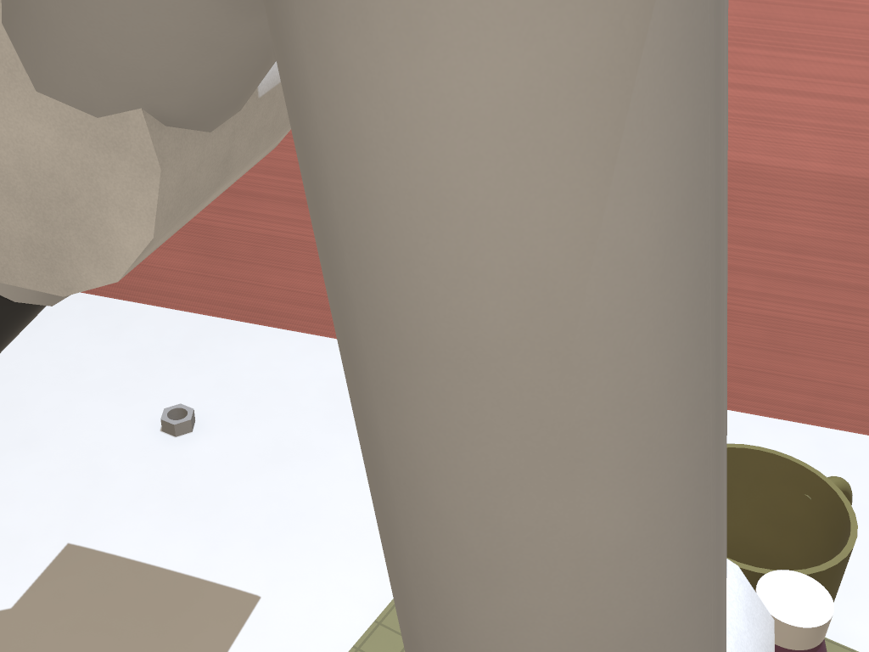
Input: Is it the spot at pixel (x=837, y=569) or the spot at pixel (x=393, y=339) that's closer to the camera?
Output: the spot at pixel (x=393, y=339)
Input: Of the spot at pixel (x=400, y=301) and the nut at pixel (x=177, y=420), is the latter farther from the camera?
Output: yes
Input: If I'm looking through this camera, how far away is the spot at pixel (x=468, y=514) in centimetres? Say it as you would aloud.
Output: nineteen centimetres
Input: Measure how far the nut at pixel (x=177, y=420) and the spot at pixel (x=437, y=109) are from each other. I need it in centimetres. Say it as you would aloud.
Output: fifty-three centimetres
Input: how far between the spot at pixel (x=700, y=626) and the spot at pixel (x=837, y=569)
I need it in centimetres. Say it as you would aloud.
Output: twenty-six centimetres
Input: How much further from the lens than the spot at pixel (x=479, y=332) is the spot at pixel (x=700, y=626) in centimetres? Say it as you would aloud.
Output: five centimetres
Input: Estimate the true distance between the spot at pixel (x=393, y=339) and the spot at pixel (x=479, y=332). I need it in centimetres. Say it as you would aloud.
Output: two centimetres
